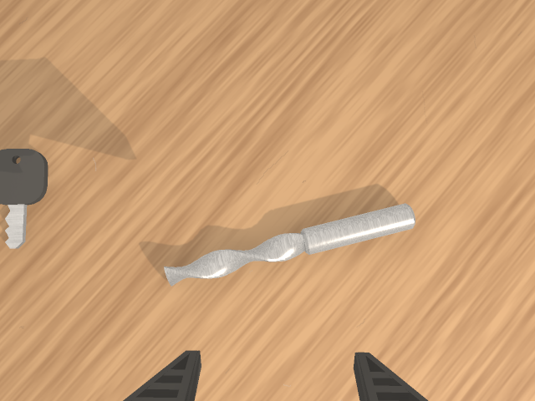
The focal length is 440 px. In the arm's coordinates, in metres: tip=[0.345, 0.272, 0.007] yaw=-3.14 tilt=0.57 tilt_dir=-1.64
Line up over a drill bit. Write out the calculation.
Drill bit: pixel (300, 243)
Where the gripper would land: (270, 322)
Gap right in the picture ≈ 0.014 m
Gap up in the picture ≈ 0.037 m
Picture right, in the arm's axes = (cos(yaw), sin(yaw)) = (cos(-3.14), sin(-3.14)) = (-1.000, -0.002)
Picture up, in the arm's axes = (-sin(yaw), cos(yaw)) = (0.002, -1.000)
Move = gap right × picture right + gap up × picture up = 0.014 × (-1.000, -0.002) + 0.037 × (0.002, -1.000) = (-0.014, -0.037) m
Goal = tip + move = (0.345, 0.272) + (-0.014, -0.037) = (0.331, 0.235) m
Distance to move = √((-0.014)² + (-0.037)²) = 0.040 m
Lined up before moving (within 0.02 m)? 0.040 ≥ 0.02, so no
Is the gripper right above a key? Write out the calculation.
Key: pixel (21, 188)
Where the gripper would land: (270, 322)
Gap right in the picture ≈ -0.118 m
Gap up in the picture ≈ 0.062 m
Picture right, in the arm's axes = (cos(yaw), sin(yaw)) = (cos(-3.14), sin(-3.14)) = (-1.000, -0.002)
Picture up, in the arm's axes = (-sin(yaw), cos(yaw)) = (0.002, -1.000)
Move = gap right × picture right + gap up × picture up = -0.118 × (-1.000, -0.002) + 0.062 × (0.002, -1.000) = (0.118, -0.062) m
Goal = tip + move = (0.345, 0.272) + (0.118, -0.062) = (0.463, 0.210) m
Distance to move = √(0.118² + (-0.062)²) = 0.133 m
Lined up (within 0.02 m)? 0.133 ≥ 0.02, so no
